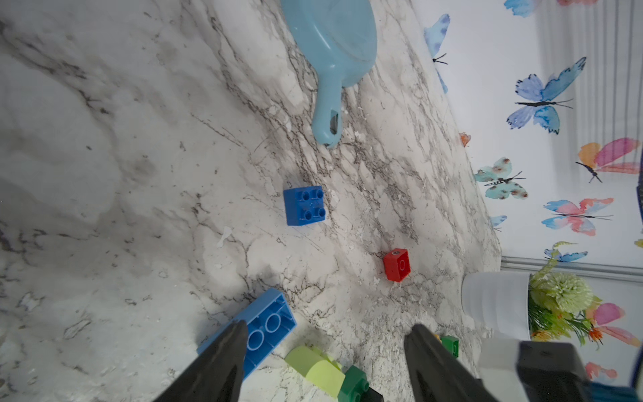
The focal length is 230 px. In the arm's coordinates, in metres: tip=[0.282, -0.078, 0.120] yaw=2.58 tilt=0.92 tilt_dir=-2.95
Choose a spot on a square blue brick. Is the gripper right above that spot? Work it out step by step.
Square blue brick: at (304, 205)
Where the gripper would land: (227, 287)
Gap right in the image: about 0.057 m
Gap up in the image: about 0.062 m
Image right, in the arm's axes = (cos(yaw), sin(yaw)) = (cos(2.58), sin(2.58)) = (-0.846, 0.533)
Image up, in the arm's axes = (-sin(yaw), cos(yaw)) = (-0.533, -0.846)
Move = gap right * image right + gap up * image up = 0.057 * (-0.846, 0.533) + 0.062 * (-0.533, -0.846) = (-0.081, -0.022) m
Target = tip + move = (0.282, -0.078) + (-0.081, -0.022) = (0.201, -0.100) m
Length of the move = sqrt((-0.081)^2 + (-0.022)^2) = 0.084 m
Lined up (within 0.02 m)? 0.084 >= 0.02, so no
